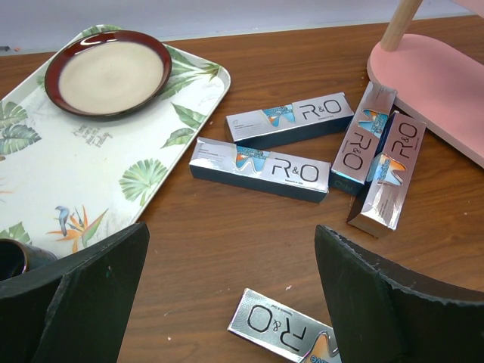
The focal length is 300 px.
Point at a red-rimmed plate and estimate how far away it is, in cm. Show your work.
Position in the image: (108, 73)
Edges: (46, 73), (169, 73)
Apparent size = 169 - 46 = 123 px
True size ~ 20.0 cm
Distance from the camera = focal length * true size / apparent size = 300 * 20.0 / 123 = 48.8 cm
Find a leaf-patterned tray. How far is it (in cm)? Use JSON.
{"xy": [79, 178], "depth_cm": 41.5}
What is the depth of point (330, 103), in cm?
44.4
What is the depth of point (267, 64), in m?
0.535
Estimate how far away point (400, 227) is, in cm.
40.1
